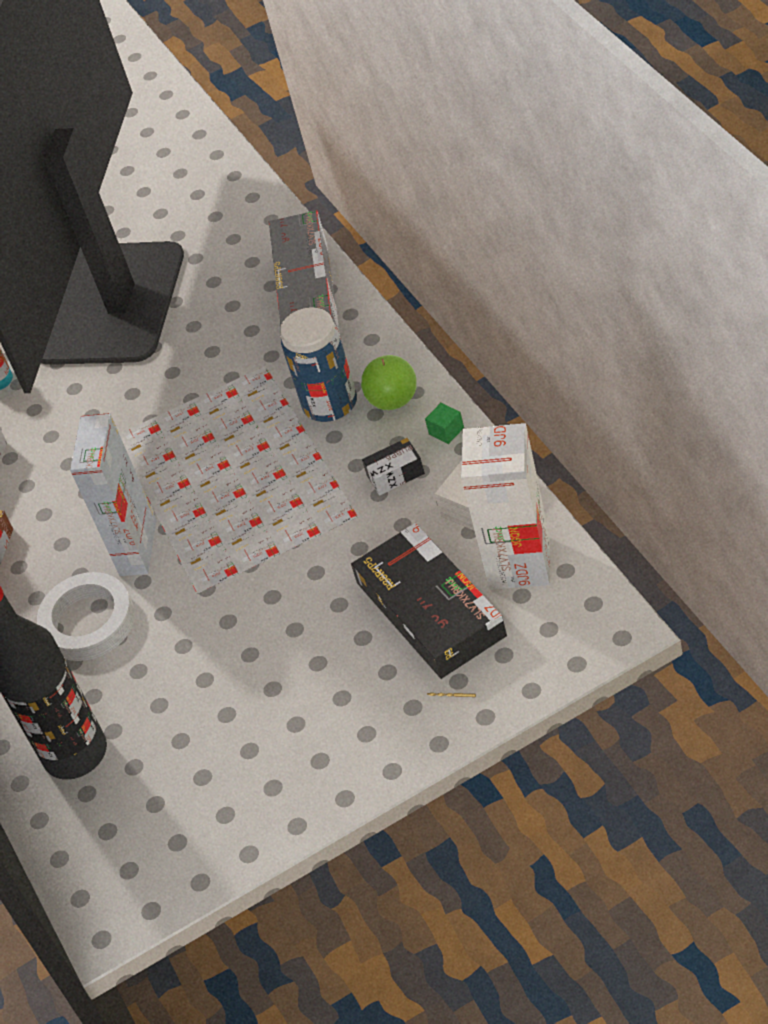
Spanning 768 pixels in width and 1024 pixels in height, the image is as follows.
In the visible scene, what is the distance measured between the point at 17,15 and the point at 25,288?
32.4 centimetres

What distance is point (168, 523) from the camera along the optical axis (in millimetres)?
2525

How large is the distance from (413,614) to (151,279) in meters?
0.729

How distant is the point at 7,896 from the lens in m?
1.970

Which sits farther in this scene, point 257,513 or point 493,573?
point 257,513

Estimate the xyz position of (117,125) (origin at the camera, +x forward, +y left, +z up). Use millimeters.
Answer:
(2815, 358, 519)

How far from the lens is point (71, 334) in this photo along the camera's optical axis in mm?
2760

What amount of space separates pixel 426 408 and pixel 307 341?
18.2cm

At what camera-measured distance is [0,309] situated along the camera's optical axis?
244.7cm

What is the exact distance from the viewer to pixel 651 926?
9.422 ft

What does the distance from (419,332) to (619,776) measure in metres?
1.002

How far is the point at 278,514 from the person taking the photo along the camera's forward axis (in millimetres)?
2501

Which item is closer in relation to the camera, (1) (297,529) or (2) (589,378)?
(1) (297,529)

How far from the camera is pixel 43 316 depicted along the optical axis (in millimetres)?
2569

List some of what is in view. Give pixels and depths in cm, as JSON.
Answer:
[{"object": "box", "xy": [506, 506], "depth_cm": 225.2}, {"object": "monitor", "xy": [61, 200], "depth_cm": 262.2}]

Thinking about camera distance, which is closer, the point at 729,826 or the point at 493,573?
the point at 493,573

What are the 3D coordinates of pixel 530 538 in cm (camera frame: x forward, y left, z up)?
(229.2, -16.0, -2.9)

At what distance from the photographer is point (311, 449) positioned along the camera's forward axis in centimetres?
255.8
